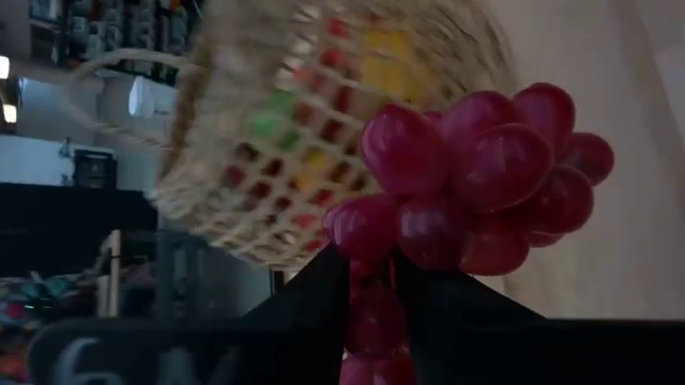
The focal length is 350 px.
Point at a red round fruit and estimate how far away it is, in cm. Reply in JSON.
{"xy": [503, 165], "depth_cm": 7.9}
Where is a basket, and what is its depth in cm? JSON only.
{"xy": [295, 65], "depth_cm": 23.3}
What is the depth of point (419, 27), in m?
0.29
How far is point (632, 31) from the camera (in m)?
0.25
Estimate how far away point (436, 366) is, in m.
0.07
